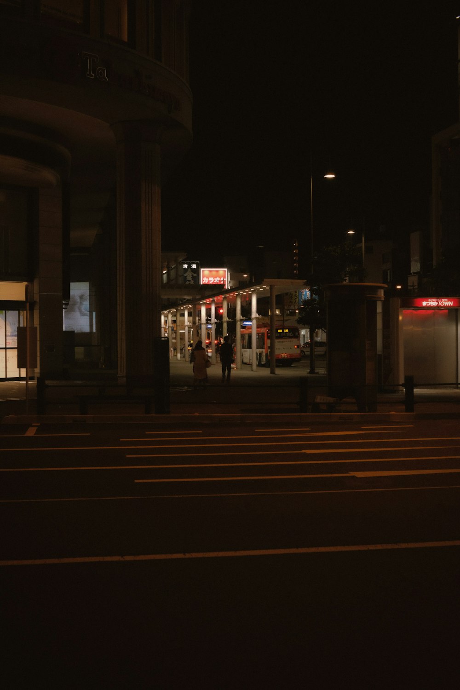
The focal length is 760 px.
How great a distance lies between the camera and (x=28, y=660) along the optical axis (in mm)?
4367

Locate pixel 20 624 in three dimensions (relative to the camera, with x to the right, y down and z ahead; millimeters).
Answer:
(-1367, 1823, 4934)

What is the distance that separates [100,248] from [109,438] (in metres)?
38.4

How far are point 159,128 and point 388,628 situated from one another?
25.8m

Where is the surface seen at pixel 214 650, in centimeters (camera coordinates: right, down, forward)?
(-9, 181, 448)

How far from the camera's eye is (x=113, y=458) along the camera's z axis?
1252cm

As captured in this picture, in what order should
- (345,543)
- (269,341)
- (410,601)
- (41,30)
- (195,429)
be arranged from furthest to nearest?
(269,341) > (41,30) > (195,429) > (345,543) > (410,601)

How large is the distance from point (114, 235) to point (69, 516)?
3924cm

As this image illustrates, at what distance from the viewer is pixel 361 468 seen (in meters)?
11.4

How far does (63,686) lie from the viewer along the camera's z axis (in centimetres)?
402

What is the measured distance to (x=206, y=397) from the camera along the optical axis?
957 inches

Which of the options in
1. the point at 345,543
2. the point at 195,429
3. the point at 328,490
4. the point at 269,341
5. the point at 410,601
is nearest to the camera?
the point at 410,601

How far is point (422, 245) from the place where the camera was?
76.5m

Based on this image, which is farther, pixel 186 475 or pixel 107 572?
pixel 186 475

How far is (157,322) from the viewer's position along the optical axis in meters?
29.0

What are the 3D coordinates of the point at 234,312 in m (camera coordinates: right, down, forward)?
(0.30, -2.20, 51.41)

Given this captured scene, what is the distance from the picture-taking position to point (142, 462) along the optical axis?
40.0ft

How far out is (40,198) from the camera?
103ft

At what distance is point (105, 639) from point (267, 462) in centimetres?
751

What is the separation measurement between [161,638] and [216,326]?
63.4m

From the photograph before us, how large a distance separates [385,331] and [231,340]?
79.8ft

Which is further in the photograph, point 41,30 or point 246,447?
point 41,30

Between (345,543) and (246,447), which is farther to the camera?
(246,447)
